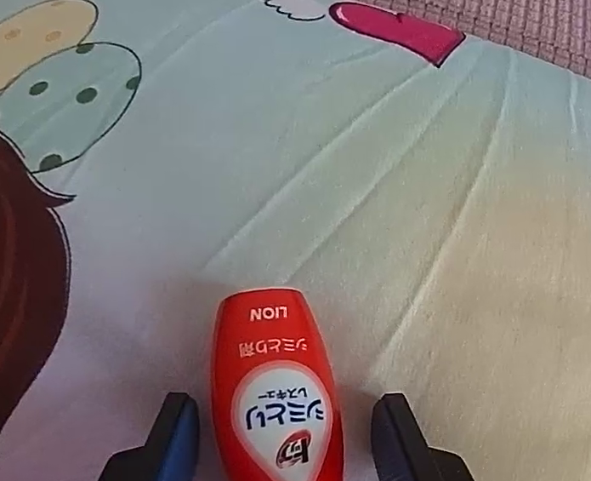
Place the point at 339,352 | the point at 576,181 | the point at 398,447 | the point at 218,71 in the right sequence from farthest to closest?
the point at 218,71 → the point at 576,181 → the point at 339,352 → the point at 398,447

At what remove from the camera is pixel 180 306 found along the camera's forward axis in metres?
0.13

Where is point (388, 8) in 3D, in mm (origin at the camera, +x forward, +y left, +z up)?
(219, -42, 105)

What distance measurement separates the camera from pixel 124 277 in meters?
0.13

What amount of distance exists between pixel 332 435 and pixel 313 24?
0.483 feet

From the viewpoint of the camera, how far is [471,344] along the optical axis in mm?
123

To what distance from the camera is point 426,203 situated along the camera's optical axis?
14.3 cm

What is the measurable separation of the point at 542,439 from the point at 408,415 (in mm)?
40

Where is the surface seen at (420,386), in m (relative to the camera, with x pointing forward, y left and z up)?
(0.119, -0.030, -0.034)

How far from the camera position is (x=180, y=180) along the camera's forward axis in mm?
147

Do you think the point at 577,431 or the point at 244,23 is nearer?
the point at 577,431

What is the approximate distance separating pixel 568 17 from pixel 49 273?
241mm

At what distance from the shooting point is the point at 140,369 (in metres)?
0.12

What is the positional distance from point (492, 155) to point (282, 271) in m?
0.07

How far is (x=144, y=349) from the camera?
0.12 m

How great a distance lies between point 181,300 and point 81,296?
0.03 m

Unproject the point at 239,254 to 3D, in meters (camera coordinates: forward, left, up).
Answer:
(0.136, 0.015, -0.004)

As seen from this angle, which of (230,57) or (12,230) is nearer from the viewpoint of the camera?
(12,230)

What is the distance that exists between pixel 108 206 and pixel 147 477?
0.272 ft

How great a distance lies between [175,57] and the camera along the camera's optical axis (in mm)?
175

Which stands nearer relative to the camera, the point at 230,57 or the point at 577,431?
the point at 577,431

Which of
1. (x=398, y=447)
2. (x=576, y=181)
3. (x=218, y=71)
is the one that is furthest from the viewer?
(x=218, y=71)

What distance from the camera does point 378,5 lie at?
219 millimetres
